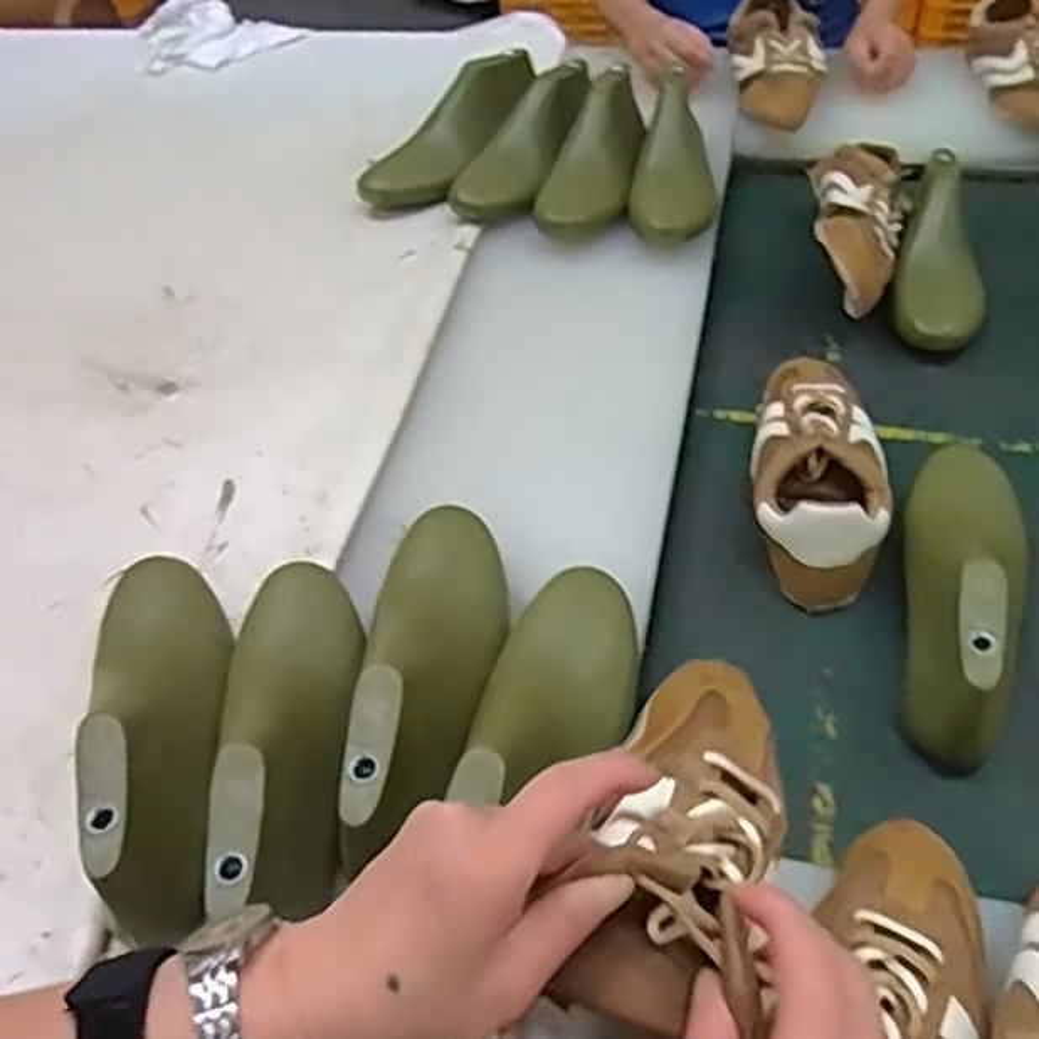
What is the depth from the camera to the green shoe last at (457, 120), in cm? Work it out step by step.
Edge pixels: (526, 50), (376, 209)
Physical size parallel to the image plane ~ 24.2 cm
Size in pixels = sqrt((526 - 376)**2 + (209 - 50)**2) = 219 px
Focal length ~ 960 px
Depth = focal length * physical size / size in pixels = 960 * 24.2 / 219 = 106.1 cm
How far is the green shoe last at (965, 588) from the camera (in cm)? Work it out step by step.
Edge pixels: (967, 445), (962, 772)
Physical size parallel to the image plane ~ 22.3 cm
Size in pixels = sqrt((967 - 962)**2 + (772 - 445)**2) = 327 px
Depth = focal length * physical size / size in pixels = 960 * 22.3 / 327 = 65.5 cm
